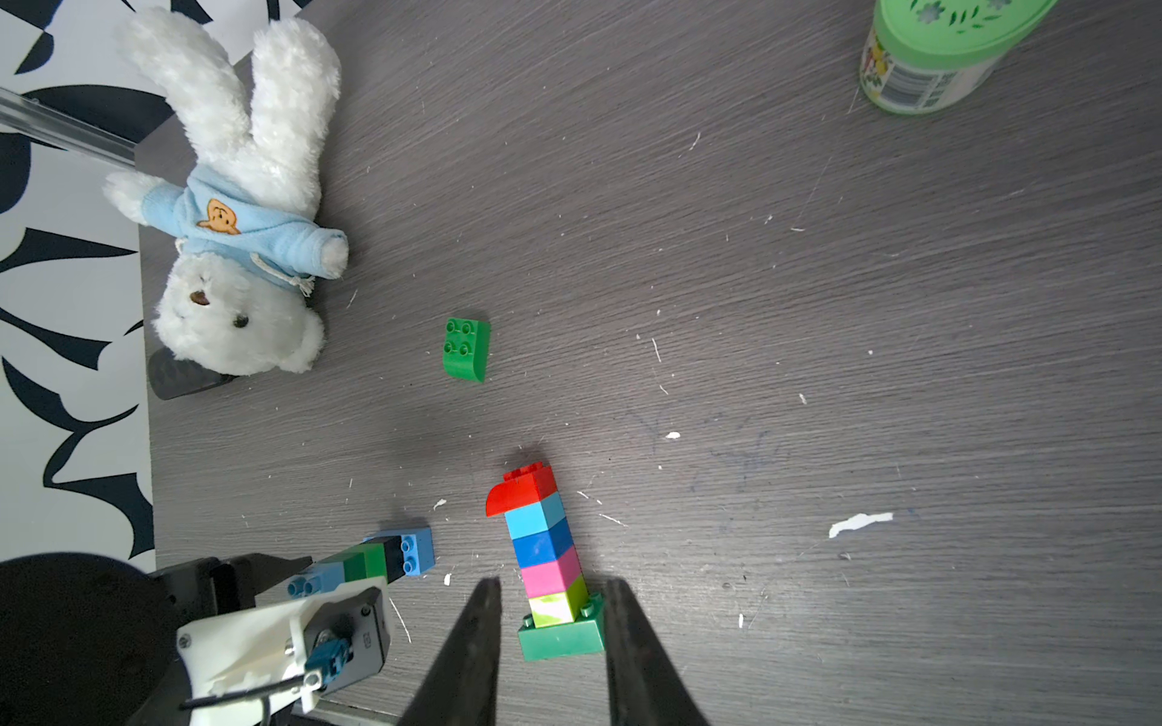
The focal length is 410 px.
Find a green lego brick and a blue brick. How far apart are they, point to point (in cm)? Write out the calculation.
Green lego brick: pixel (466, 341), depth ≈ 33.5 cm
Blue brick: pixel (538, 548), depth ≈ 28.7 cm
Gap in the image plane ≈ 15.2 cm
Depth gap = 33.5 − 28.7 = 4.8 cm
Distance = √(gap in the image plane² + depth gap²) = √(15.2² + 4.8²) = 15.9 cm
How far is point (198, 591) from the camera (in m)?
0.203
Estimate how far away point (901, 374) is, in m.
0.230
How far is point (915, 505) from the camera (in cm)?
22.5
